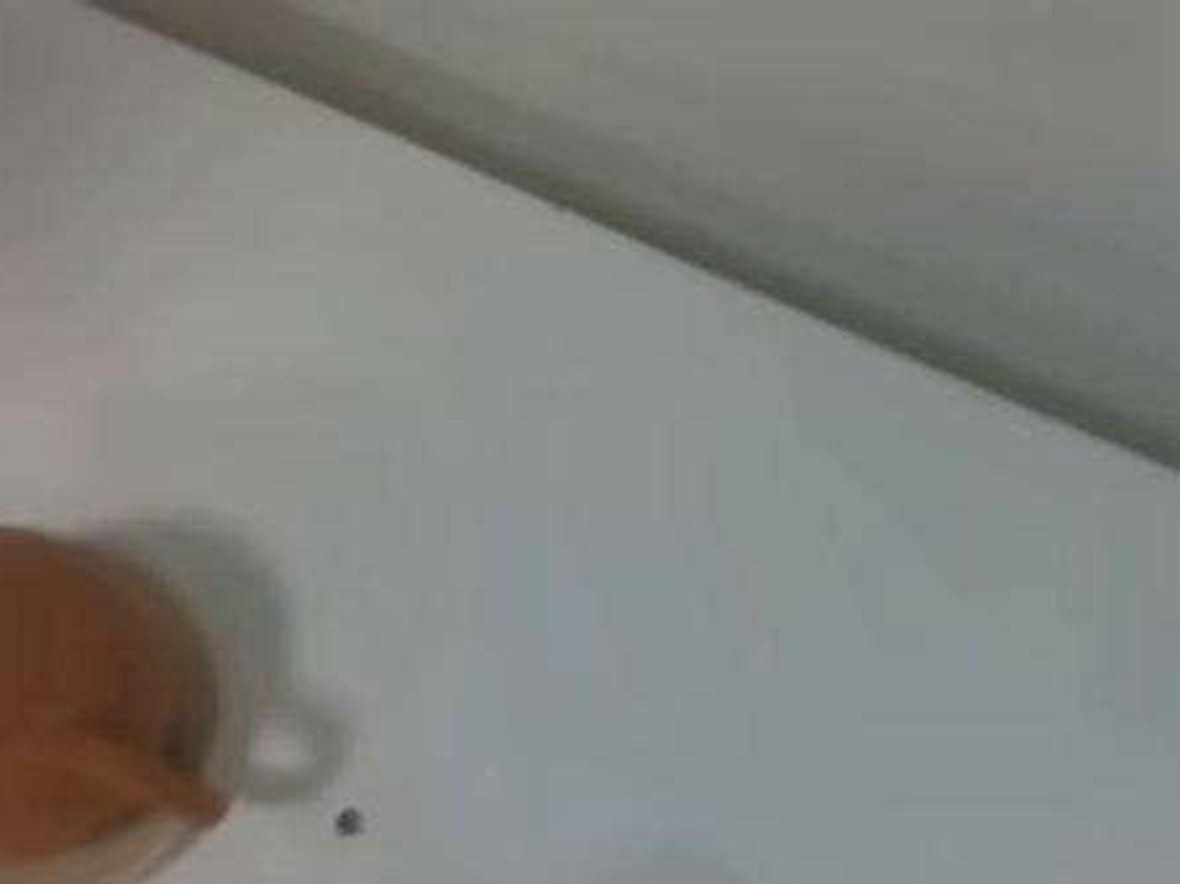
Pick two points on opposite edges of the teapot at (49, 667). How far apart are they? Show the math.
Actual size ≈ 8.4 cm
Edges: (49, 539), (49, 856)
Size in the image = 856 - 539 = 317 px
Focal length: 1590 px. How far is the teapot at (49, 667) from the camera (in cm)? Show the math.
Depth = focal length · actual size / size in the image = 1590 · 8.4 / 317 = 42.1 cm
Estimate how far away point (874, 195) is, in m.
0.491
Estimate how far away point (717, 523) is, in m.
0.481
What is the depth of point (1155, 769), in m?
0.449
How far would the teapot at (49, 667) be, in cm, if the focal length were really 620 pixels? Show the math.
Depth = focal length · actual size / size in the image = 620 · 8.4 / 317 = 16.4 cm
